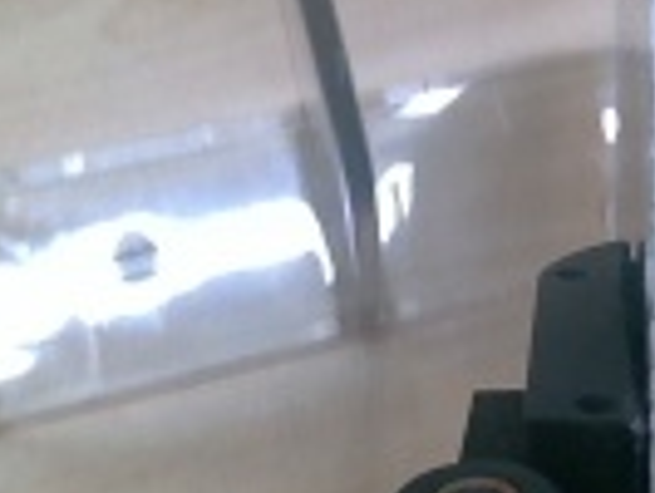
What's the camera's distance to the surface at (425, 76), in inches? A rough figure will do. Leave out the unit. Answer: 9
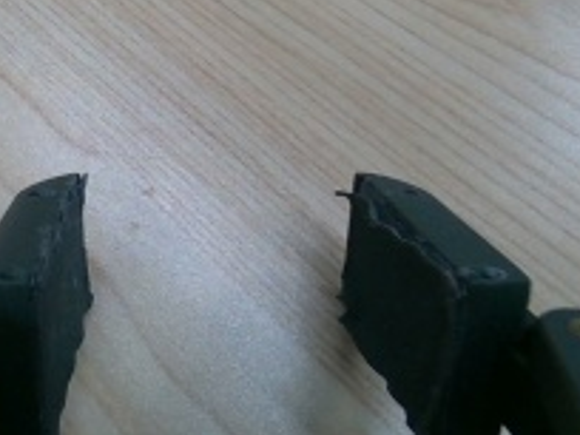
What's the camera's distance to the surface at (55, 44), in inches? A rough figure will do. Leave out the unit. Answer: 5
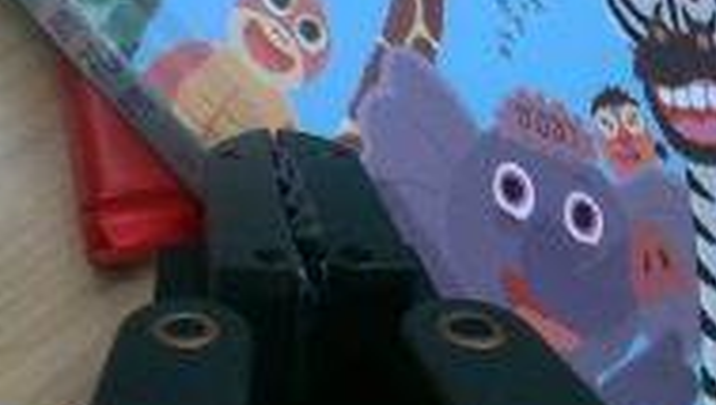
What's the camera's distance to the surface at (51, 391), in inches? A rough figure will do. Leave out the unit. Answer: 4
